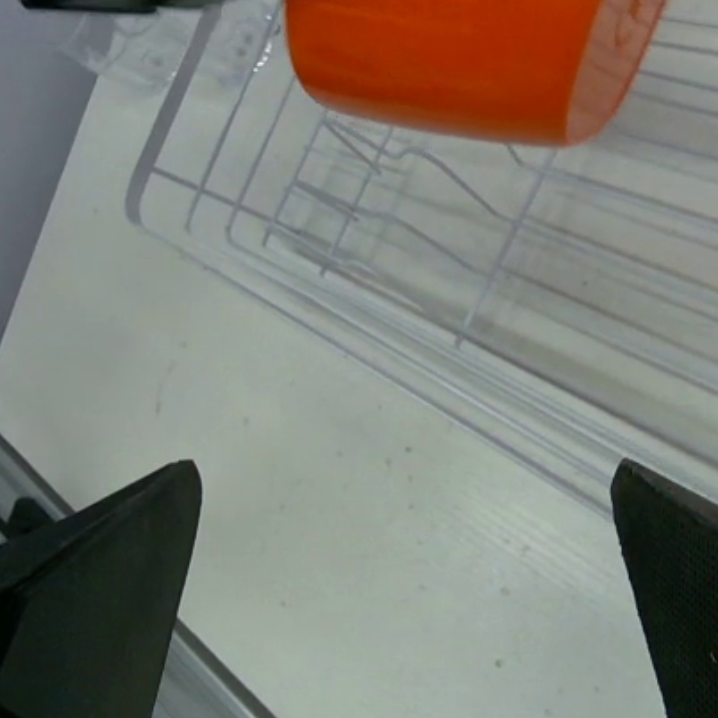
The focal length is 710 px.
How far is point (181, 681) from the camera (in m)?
0.472
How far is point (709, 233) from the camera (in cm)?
32.7
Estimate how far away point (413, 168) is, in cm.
43.1
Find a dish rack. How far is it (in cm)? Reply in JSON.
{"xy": [711, 293], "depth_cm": 32.2}
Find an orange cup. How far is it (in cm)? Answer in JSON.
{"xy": [474, 34], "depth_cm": 15.9}
